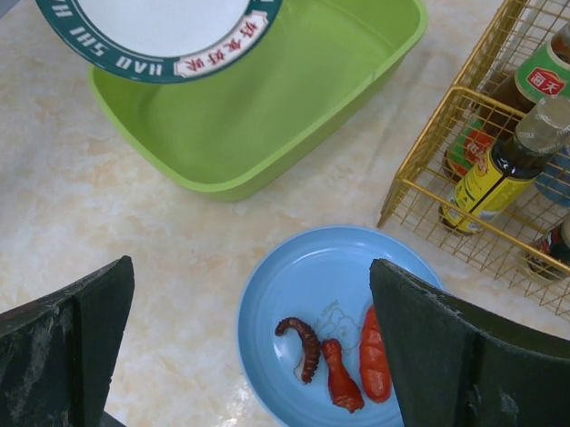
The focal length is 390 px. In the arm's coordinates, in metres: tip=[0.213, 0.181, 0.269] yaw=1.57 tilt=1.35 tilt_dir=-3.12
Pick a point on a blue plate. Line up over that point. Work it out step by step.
Blue plate: at (307, 283)
Going straight down, the gripper lands at: (287, 355)
Offset right in the image ≈ 0.023 m
Offset up in the image ≈ 0.068 m
Image right, in the arm's axes = (cos(yaw), sin(yaw)) = (cos(1.57), sin(1.57)) = (0.001, 1.000)
Image up, in the arm's axes = (-sin(yaw), cos(yaw)) = (-1.000, 0.001)
Move = offset right · image right + offset up · image up = 0.023 · (0.001, 1.000) + 0.068 · (-1.000, 0.001) = (-0.068, 0.023) m
Goal = tip + move = (0.213, 0.181) + (-0.068, 0.023) = (0.145, 0.204) m
Length of the move = √((-0.068)² + 0.023²) = 0.072 m
Already lined up (within 0.02 m)? 0.072 ≥ 0.02, so no
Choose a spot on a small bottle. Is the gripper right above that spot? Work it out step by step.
Small bottle: at (511, 165)
Going straight down, the gripper lands at: (287, 355)
Offset right in the image ≈ 0.169 m
Offset up in the image ≈ 0.103 m
Image right, in the arm's axes = (cos(yaw), sin(yaw)) = (cos(1.57), sin(1.57)) = (0.001, 1.000)
Image up, in the arm's axes = (-sin(yaw), cos(yaw)) = (-1.000, 0.001)
Move = offset right · image right + offset up · image up = 0.169 · (0.001, 1.000) + 0.103 · (-1.000, 0.001) = (-0.103, 0.169) m
Goal = tip + move = (0.213, 0.181) + (-0.103, 0.169) = (0.110, 0.350) m
Length of the move = √((-0.103)² + 0.169²) = 0.198 m
Lined up (within 0.02 m)? 0.198 ≥ 0.02, so no
